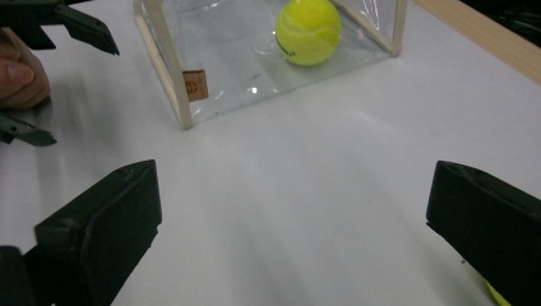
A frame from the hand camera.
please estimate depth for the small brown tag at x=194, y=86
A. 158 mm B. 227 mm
B. 227 mm
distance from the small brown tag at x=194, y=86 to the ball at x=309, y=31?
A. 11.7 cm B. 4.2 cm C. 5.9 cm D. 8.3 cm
A. 11.7 cm
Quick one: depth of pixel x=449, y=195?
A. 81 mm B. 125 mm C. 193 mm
A. 81 mm
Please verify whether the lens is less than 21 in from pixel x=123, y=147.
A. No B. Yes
B. Yes
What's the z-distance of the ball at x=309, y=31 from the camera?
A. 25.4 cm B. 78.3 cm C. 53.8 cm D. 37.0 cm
A. 25.4 cm
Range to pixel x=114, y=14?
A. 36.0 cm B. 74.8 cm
A. 36.0 cm
